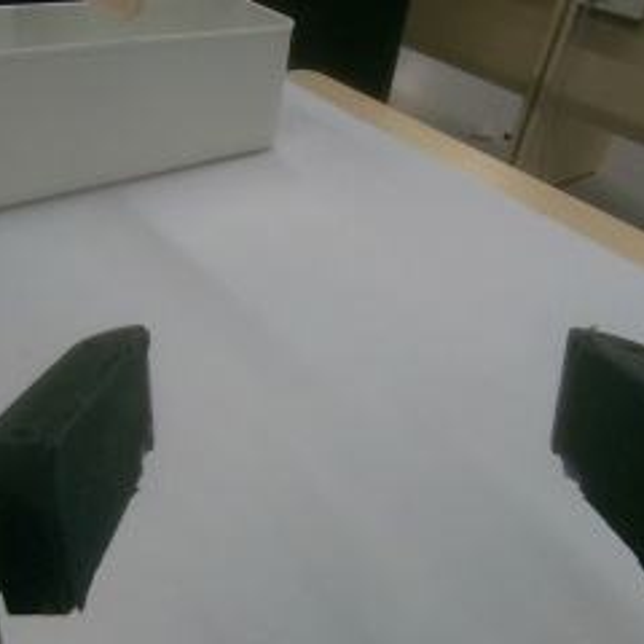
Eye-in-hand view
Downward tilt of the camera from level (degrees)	40°
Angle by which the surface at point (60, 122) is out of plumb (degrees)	0°
